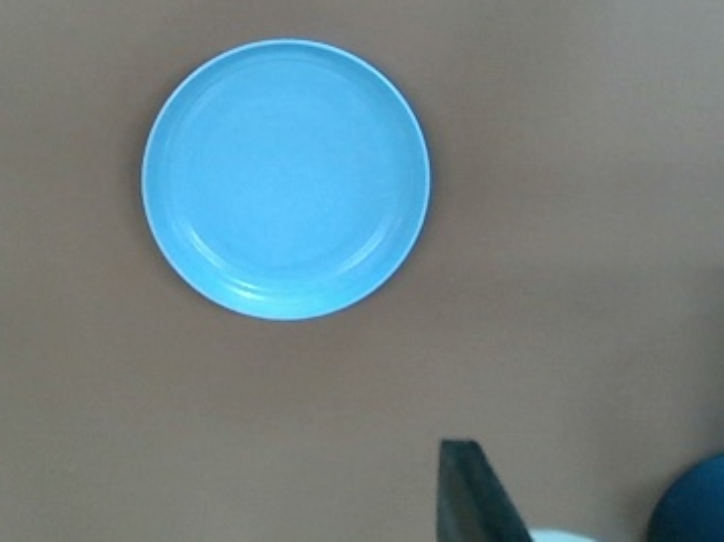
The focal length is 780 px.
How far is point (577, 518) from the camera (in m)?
0.612
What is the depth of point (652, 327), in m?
0.578
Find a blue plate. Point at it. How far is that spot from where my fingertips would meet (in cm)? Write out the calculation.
Where the fingertips would meet: at (215, 458), depth ≈ 16.4 cm
Blue plate: at (283, 182), depth ≈ 55.4 cm
Forward = object depth - fingertip depth = 55.4 - 16.4 = 39.0 cm
Right of the fingertips ≈ 2.2 cm
Down from the fingertips ≈ -5.4 cm
Straight-line distance = √(forward² + right² + down²) = √(39.0² + 2.2² + (-5.4)²) = 39.4 cm
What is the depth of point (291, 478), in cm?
60.8
